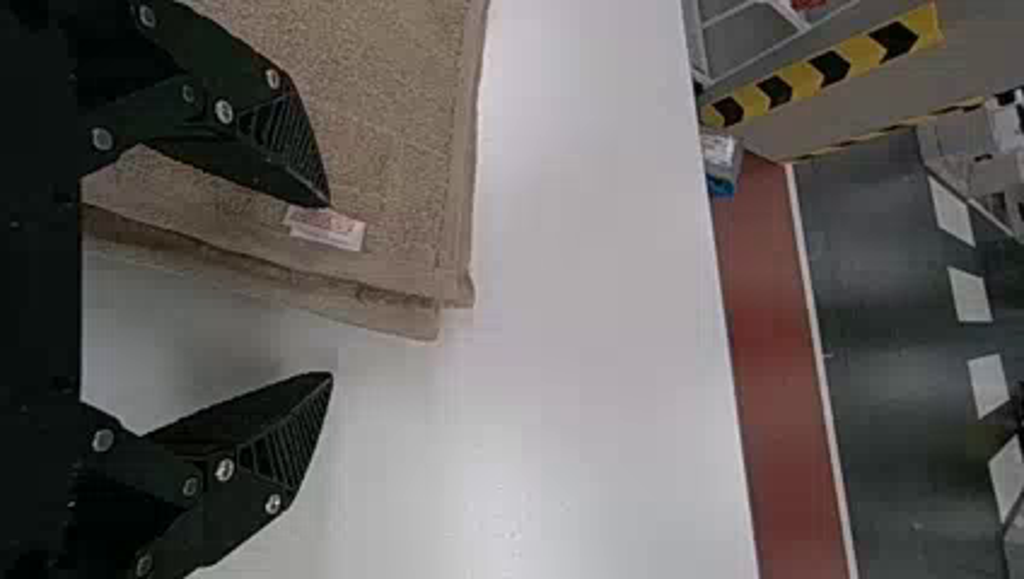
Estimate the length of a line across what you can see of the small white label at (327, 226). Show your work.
True size ≈ 3.1 cm
Endpoints: (286, 216), (363, 236)
Apparent size = sqrt((363 - 286)^2 + (236 - 216)^2) = 80 px
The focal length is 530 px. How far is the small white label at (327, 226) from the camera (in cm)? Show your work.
Depth = focal length * true size / apparent size = 530 * 3.1 / 80 = 20.5 cm
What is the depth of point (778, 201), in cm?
264.5
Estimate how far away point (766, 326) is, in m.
2.307
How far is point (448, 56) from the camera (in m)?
0.260
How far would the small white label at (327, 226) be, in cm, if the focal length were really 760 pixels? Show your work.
Depth = focal length * true size / apparent size = 760 * 3.1 / 80 = 29.4 cm
